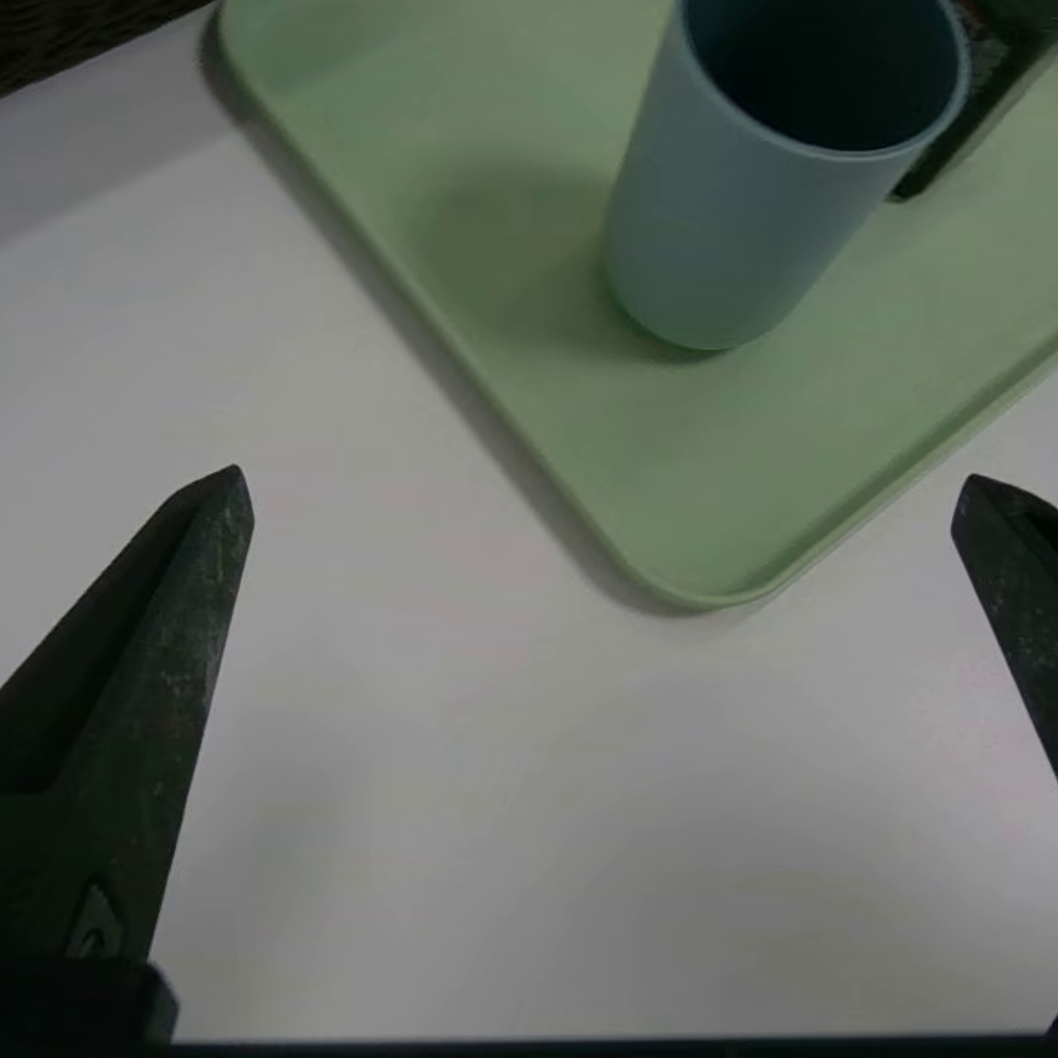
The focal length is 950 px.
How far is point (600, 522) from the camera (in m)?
0.276
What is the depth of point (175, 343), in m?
0.285
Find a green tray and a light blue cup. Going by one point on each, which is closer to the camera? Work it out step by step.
Green tray: at (451, 105), depth ≈ 32.5 cm
Light blue cup: at (804, 93), depth ≈ 27.0 cm
Depths: 27.0 < 32.5
Answer: light blue cup
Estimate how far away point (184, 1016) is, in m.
0.230
